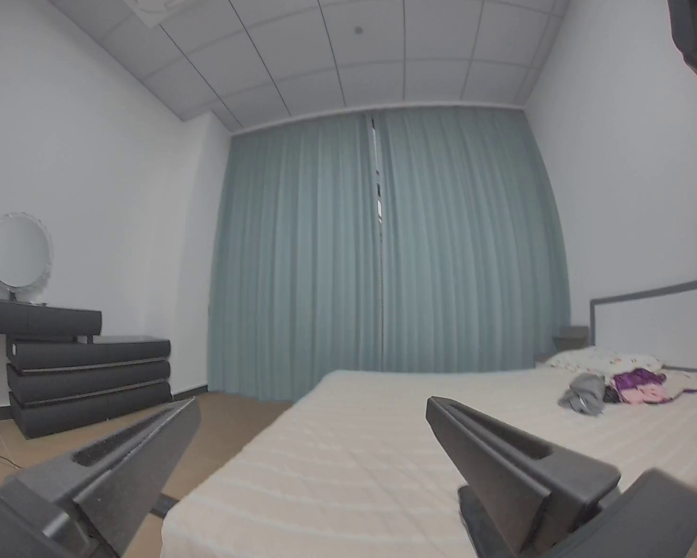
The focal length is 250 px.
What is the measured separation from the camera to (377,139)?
7.399 ft

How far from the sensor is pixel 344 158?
7.426 ft

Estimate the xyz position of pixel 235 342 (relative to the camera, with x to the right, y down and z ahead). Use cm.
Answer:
(-103.3, 59.0, 208.4)

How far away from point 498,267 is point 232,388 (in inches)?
101.04

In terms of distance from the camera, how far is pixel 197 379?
75.75 inches

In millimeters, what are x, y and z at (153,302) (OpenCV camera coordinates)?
(-1719, 206, 1780)

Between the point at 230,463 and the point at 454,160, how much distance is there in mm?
2606

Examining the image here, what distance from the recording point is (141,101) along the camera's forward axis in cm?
154.4

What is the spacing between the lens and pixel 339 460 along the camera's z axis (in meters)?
0.525

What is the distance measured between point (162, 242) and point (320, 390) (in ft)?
6.387

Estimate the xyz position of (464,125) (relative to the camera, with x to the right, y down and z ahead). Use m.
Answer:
(1.210, -1.528, 2.177)

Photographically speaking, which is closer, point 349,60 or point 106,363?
point 106,363

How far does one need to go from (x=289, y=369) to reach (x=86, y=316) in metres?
1.575

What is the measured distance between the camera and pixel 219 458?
985 mm

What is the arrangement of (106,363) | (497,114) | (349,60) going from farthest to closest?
(497,114)
(349,60)
(106,363)

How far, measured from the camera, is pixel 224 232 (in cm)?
230.1

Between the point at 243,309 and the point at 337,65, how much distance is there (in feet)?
7.822

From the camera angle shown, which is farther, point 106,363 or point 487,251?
point 487,251

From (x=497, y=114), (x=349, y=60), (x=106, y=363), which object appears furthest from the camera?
(x=497, y=114)

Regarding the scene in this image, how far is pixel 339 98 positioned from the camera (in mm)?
2183

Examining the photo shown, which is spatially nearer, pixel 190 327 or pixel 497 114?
pixel 190 327

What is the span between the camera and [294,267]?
2137 mm

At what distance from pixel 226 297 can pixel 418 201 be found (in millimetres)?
1973
